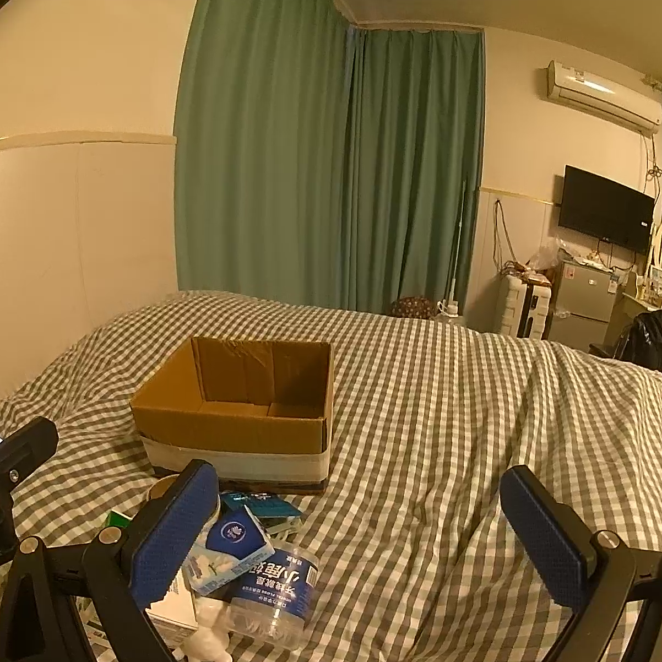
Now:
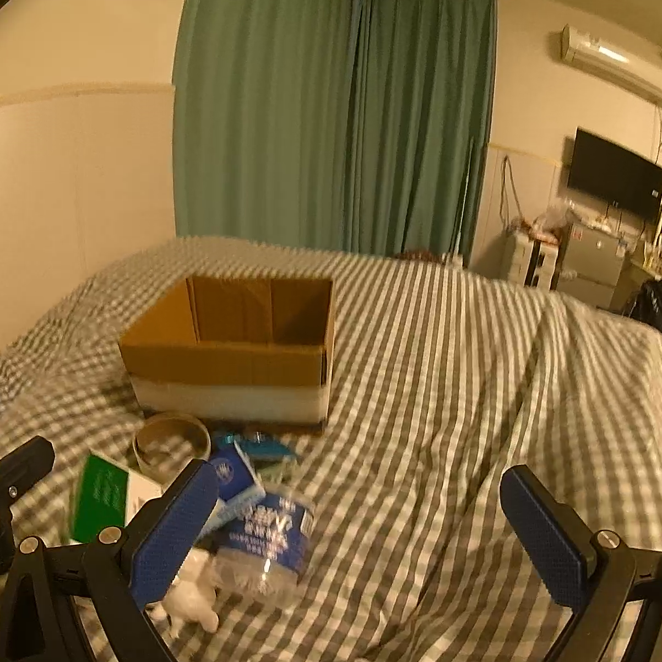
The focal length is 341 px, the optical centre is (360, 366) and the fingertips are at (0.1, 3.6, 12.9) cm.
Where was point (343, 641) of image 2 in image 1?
out of view
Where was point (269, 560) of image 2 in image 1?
[278, 608]
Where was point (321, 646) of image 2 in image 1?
out of view
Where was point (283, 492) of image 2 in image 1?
[289, 548]
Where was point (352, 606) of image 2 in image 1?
[354, 647]
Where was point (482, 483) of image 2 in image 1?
[472, 535]
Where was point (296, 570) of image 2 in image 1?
[303, 616]
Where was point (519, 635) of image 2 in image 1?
out of view
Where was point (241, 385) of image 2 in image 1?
[248, 450]
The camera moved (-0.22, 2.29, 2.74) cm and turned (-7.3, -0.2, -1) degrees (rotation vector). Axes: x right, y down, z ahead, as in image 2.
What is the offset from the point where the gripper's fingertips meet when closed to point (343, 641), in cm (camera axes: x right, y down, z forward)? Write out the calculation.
In image 1: out of view, so can't triangulate
Estimated depth ≈ 18.1 cm
Right of the camera ≈ -1.2 cm
Down from the camera ≈ 19.4 cm
Offset = (right, down, depth) - fingertips = (-1.2, 19.4, 18.1) - (0.1, 3.6, 12.9) = (-1.3, 15.8, 5.2) cm
Would closing now pinch that exact spot? no
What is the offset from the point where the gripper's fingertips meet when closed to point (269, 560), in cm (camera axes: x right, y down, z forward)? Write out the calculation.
In image 1: (278, 608)
Lens distortion: too large to triangulate
Estimated depth ≈ 18.8 cm
Right of the camera ≈ -5.9 cm
Down from the camera ≈ 12.5 cm
Offset = (right, down, depth) - fingertips = (-5.9, 12.5, 18.8) - (0.1, 3.6, 12.9) = (-6.0, 8.9, 5.9) cm
Would closing now pinch that exact spot? no
